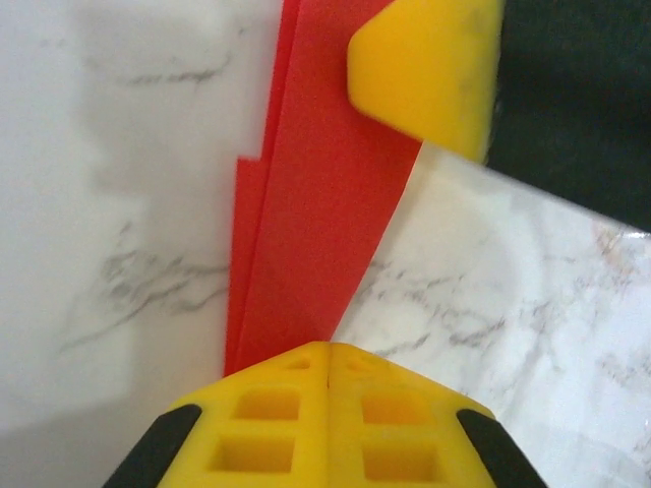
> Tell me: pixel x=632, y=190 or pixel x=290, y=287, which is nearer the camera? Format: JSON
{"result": "pixel x=632, y=190"}
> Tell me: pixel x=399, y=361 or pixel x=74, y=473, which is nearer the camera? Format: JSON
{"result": "pixel x=74, y=473"}
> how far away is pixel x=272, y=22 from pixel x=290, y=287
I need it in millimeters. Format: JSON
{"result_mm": 56}
